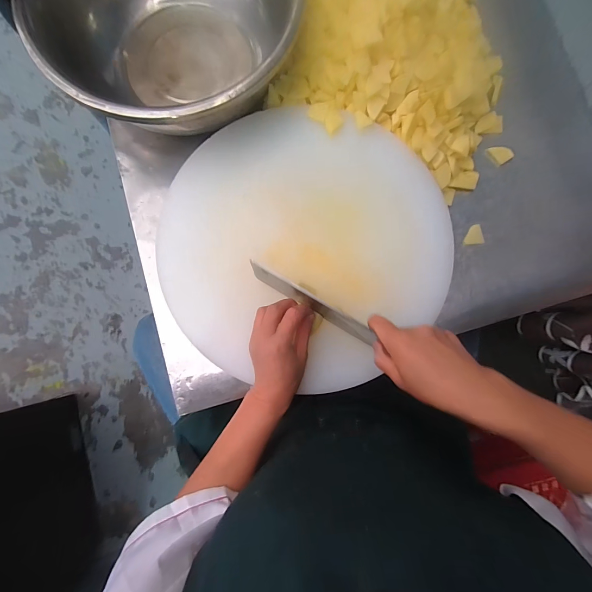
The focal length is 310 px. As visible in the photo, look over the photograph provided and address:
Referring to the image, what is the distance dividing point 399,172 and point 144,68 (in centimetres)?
47.7

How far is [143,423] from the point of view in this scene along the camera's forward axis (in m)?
1.10

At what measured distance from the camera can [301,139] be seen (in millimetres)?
482

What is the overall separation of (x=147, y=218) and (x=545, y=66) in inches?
28.66

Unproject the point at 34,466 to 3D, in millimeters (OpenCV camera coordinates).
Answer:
(-758, 495, 892)

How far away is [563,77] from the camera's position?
534 millimetres

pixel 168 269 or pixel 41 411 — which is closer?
pixel 168 269

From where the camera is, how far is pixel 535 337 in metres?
0.67

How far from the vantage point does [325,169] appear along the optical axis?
48.5cm

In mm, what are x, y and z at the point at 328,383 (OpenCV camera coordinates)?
(44, 118, 415)

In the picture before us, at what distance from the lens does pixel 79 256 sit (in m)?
1.15

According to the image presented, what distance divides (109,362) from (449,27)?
1.30 meters

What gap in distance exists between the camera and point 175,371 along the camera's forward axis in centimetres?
47.9

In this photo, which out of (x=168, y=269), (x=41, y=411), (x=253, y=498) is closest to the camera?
(x=253, y=498)

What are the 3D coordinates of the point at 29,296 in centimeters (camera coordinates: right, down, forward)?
(-97.6, 0.1, 112.7)

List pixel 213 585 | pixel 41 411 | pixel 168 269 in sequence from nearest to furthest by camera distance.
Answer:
pixel 213 585 → pixel 168 269 → pixel 41 411

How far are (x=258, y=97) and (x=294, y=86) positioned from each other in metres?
0.06

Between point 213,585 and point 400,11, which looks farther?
point 400,11

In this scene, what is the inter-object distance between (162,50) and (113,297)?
2.806 feet

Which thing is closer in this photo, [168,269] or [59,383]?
[168,269]

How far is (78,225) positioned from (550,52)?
55.74 inches

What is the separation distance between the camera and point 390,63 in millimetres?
462

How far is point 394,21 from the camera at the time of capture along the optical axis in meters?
0.46
